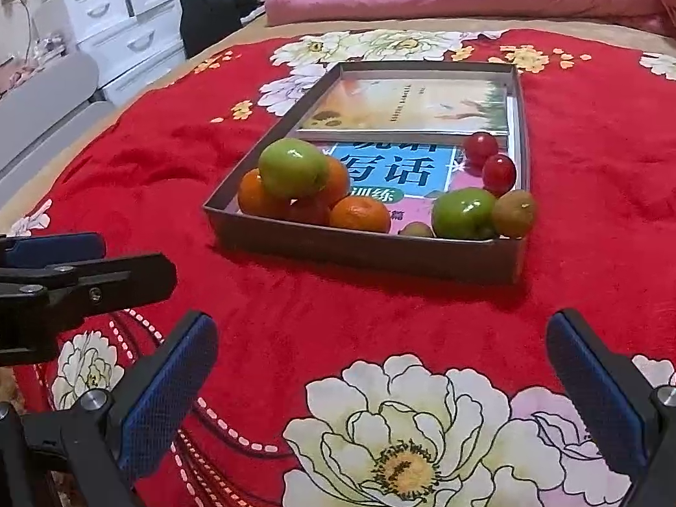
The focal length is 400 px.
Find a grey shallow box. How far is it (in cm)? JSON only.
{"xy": [362, 246], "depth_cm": 24.2}
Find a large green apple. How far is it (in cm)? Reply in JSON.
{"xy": [292, 168], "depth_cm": 25.2}
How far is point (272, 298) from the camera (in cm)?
24.4
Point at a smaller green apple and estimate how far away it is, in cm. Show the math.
Pixel: (462, 212)
Edge pixels: (463, 239), (464, 188)
Span in the image = √((464 − 463)² + (239 − 188)²) = 51 px
True span ≈ 3.1 cm
Depth = focal length × true span / span in the image = 400 × 3.1 / 51 = 24.3 cm
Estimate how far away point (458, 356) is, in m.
0.199
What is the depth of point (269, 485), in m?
0.155
